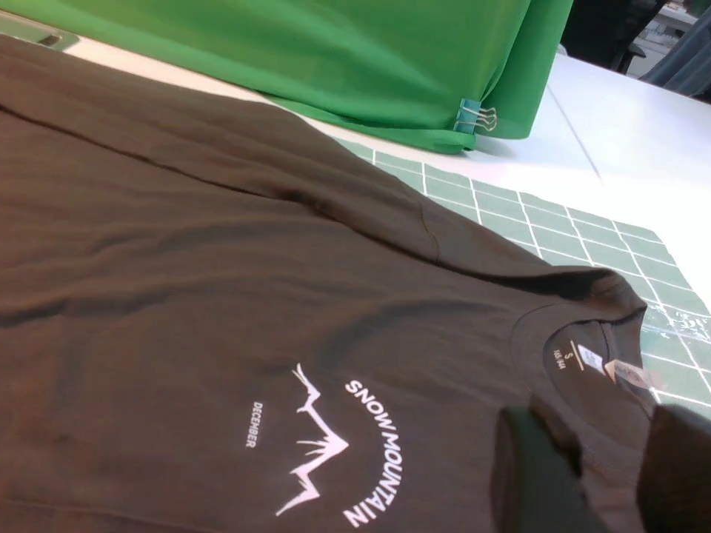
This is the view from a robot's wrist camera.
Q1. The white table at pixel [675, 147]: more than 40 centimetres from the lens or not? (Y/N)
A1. Y

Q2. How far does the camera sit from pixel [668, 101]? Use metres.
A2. Around 1.19 metres.

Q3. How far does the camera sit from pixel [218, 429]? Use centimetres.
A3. 30 centimetres, roughly.

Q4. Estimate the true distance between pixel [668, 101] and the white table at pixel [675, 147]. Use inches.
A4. Straight line: 11 inches.

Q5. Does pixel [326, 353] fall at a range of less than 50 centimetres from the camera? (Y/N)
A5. Y

